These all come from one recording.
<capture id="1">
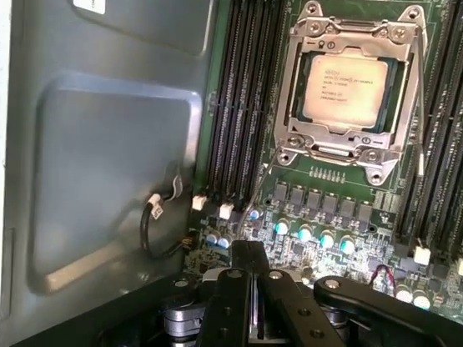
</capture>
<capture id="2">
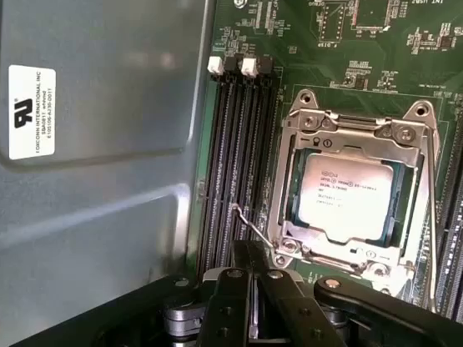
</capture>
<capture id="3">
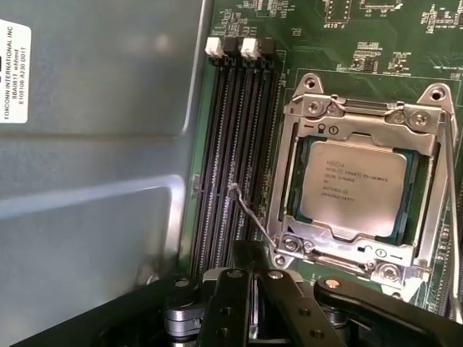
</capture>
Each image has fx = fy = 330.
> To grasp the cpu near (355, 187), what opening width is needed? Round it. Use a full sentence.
Edge to edge, the cpu near (355, 187) spans 0.04 m.
